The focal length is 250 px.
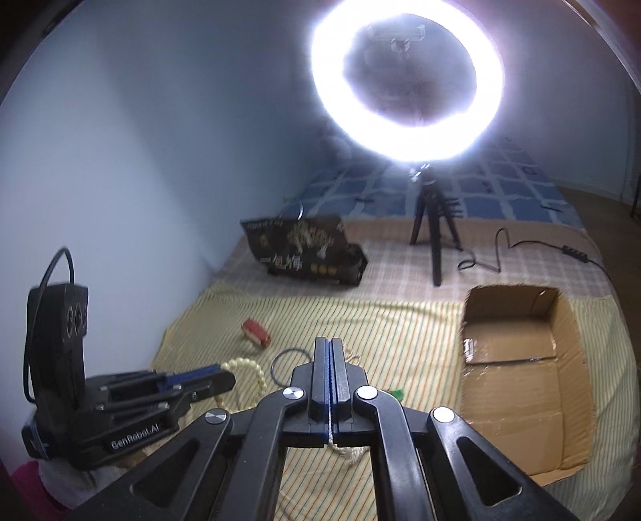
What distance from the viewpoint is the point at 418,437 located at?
6.3 cm

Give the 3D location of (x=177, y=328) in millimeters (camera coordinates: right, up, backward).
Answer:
(-345, -119, -505)

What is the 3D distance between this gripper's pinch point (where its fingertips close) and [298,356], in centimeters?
26.9

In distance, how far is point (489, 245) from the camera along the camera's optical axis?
423 mm

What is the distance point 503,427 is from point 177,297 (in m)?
0.688

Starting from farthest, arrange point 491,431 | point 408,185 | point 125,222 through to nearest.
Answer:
point 408,185 > point 125,222 > point 491,431

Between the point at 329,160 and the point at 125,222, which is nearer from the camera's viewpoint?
the point at 125,222

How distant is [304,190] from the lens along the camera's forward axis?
3.192 ft

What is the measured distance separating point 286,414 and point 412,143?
0.360m

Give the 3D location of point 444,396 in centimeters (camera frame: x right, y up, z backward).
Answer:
(15.5, -15.1, -26.1)

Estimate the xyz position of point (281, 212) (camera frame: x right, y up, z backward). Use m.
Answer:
(-0.149, 0.239, -0.865)

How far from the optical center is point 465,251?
0.434 meters

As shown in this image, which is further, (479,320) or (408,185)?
(408,185)

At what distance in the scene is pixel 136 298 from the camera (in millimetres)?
438

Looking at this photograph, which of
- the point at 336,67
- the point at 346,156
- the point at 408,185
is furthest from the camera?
the point at 346,156

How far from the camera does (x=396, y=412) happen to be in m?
0.068

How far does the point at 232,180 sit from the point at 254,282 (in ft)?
1.098

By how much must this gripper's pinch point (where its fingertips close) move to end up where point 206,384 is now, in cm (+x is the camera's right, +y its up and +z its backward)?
(-8.6, -4.1, -2.6)

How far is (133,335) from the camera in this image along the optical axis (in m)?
0.429

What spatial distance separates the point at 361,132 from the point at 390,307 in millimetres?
277

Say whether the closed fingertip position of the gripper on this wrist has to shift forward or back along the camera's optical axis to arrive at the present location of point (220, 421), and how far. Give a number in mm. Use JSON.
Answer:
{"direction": "back", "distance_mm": 66}

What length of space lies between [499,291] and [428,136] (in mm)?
240

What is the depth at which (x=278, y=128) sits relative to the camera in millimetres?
807

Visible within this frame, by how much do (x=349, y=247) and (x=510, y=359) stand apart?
316 millimetres

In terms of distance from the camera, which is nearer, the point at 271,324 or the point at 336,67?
the point at 336,67

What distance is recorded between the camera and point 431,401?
0.865 ft

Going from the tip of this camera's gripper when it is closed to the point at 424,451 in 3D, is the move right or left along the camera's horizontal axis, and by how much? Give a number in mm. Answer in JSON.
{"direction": "right", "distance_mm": 32}
